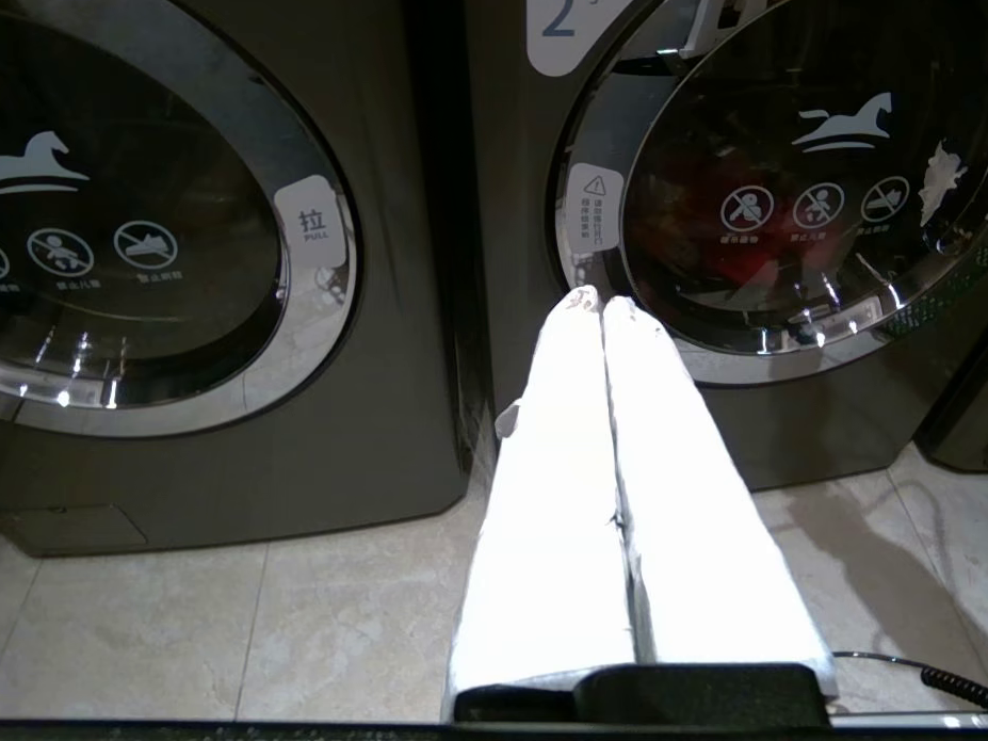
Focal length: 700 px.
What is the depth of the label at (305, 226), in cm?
66.4
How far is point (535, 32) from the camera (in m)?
0.554
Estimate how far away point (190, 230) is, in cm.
65.4
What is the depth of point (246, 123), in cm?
58.5
